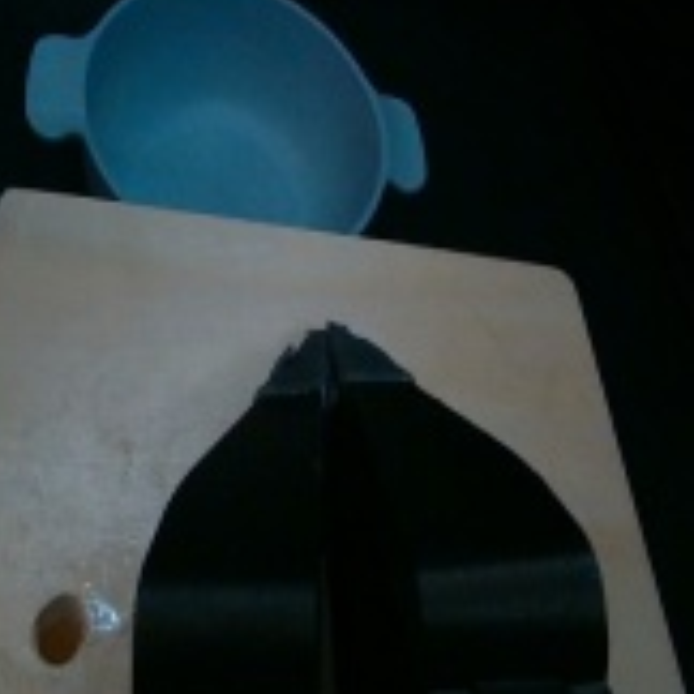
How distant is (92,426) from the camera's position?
0.119 meters

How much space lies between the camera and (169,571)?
0.073m

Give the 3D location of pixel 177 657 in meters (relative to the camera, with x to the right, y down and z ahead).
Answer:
(-0.018, 0.025, 0.070)

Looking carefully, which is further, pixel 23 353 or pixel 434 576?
pixel 23 353

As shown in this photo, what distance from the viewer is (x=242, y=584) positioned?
7.3cm

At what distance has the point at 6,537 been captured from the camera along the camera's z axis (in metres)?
0.107

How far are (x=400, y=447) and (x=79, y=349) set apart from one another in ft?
0.211

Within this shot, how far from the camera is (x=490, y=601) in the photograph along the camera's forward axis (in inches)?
2.90

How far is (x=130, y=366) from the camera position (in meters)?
0.126

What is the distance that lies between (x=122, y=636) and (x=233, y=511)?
0.038m

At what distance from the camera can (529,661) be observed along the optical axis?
0.243 feet

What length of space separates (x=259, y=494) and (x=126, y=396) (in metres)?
0.047

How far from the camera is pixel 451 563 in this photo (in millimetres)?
76

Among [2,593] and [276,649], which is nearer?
[276,649]

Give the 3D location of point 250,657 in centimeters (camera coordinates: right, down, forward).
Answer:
(-1.0, 2.4, 7.1)

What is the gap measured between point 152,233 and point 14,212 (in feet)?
0.091

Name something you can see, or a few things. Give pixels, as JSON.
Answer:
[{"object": "blue-grey bowl", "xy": [224, 109]}, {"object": "pale wooden box", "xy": [173, 443]}]
